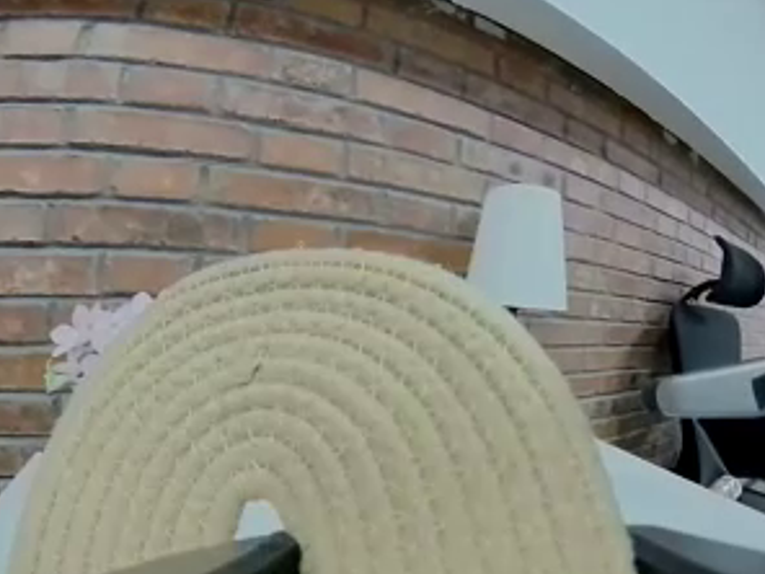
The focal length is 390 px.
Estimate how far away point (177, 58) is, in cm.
37.6
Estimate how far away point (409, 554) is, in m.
0.082
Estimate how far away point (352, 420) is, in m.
0.092
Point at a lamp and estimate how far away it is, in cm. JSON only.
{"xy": [518, 262], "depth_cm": 53.1}
